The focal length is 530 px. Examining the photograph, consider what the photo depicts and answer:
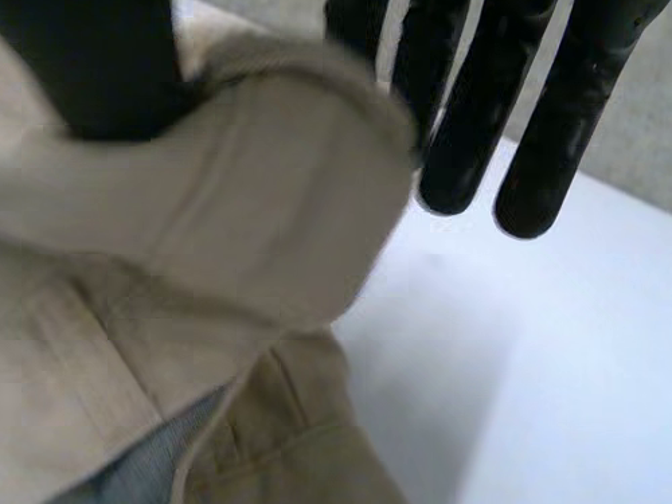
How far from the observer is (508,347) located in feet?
0.918

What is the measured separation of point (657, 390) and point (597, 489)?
9.8 cm

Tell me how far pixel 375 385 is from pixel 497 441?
0.187 ft

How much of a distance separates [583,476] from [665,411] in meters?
0.084

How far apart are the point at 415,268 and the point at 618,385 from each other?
127mm

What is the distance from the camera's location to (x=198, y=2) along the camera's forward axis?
2.449ft

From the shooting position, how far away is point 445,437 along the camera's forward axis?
220mm

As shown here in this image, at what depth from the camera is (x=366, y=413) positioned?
22.0 cm

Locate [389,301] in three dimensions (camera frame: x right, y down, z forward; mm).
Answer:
(29, 26, 284)

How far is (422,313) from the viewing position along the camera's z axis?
28.3cm

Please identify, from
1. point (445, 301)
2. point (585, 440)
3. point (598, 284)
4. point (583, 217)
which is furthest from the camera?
point (583, 217)

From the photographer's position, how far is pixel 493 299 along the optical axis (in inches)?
12.34

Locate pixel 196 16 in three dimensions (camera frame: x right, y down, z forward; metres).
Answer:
(-0.178, -0.302, 0.672)

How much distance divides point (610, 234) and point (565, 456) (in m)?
0.292

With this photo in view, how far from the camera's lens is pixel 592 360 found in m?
0.291

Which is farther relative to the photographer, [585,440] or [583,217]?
[583,217]

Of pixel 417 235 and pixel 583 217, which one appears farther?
pixel 583 217

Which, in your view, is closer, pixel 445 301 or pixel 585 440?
pixel 585 440

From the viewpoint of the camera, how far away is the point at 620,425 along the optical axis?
25.3 centimetres

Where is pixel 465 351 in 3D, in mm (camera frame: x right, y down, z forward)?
(66, 50, 268)

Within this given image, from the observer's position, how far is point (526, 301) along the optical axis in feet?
1.055

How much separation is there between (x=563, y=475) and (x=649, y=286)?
23.5 centimetres

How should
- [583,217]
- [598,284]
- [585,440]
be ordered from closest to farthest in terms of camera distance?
[585,440] < [598,284] < [583,217]
